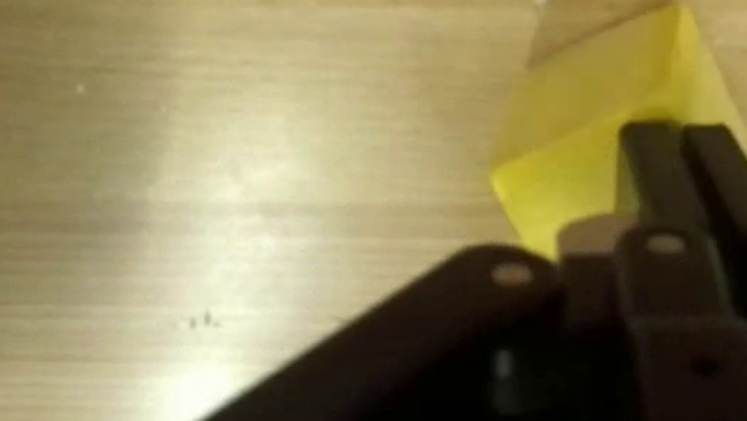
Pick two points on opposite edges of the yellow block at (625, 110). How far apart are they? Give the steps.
Actual span ≈ 4.6 cm
Edges: (493, 188), (714, 59)
Span in pixels = √((714 - 493)² + (188 - 59)²) = 256 px
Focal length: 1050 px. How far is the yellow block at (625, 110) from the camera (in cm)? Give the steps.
Distance = focal length × actual span / span in pixels = 1050 × 4.6 / 256 = 18.9 cm
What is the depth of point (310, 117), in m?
0.20
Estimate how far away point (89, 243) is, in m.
0.22
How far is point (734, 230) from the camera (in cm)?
14.0
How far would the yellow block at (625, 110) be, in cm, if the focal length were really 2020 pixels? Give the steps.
Distance = focal length × actual span / span in pixels = 2020 × 4.6 / 256 = 36.3 cm
